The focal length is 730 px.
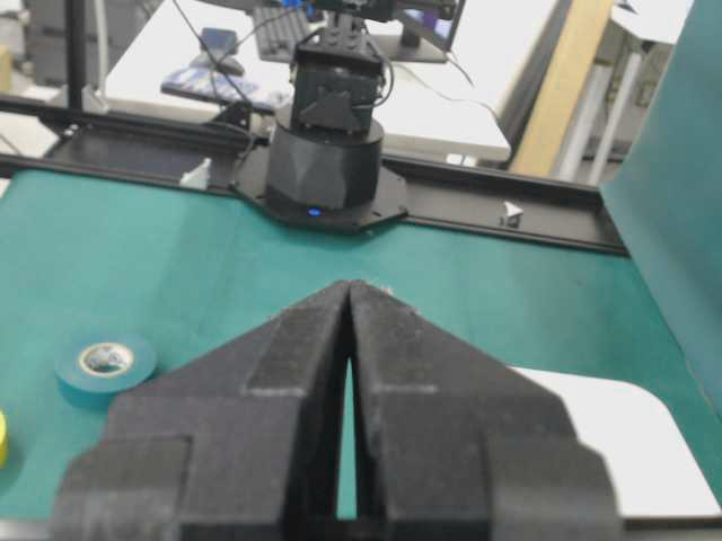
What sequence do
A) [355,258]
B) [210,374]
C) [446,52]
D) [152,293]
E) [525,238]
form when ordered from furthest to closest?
[446,52] → [525,238] → [355,258] → [152,293] → [210,374]

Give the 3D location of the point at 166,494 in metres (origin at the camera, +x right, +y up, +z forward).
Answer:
(-0.020, -0.023, 0.077)

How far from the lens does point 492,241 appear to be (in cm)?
82.1

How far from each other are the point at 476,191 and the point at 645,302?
26.3 centimetres

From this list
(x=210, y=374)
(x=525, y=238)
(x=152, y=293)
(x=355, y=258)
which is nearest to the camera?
(x=210, y=374)

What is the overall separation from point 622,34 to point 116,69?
1.912 meters

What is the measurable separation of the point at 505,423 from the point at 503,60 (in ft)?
6.045

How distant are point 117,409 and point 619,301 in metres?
0.735

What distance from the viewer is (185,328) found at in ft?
1.950

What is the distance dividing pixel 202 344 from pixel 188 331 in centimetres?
1.9

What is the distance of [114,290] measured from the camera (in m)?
0.622

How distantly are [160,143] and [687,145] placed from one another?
597mm

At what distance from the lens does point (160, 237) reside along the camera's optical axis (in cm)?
70.6

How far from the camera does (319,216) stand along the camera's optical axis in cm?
74.8

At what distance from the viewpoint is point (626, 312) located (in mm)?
738

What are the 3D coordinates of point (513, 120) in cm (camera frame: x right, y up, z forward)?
(47.2, 48.3, 219.8)

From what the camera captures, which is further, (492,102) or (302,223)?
(492,102)

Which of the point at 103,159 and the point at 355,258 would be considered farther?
the point at 103,159

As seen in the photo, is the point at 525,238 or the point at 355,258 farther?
the point at 525,238

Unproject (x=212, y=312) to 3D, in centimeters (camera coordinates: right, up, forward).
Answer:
(-12.2, -2.8, 61.8)

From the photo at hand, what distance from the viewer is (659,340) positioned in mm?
705

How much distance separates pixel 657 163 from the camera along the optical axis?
800 mm

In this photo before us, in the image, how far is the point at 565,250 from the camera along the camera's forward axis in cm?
83.2
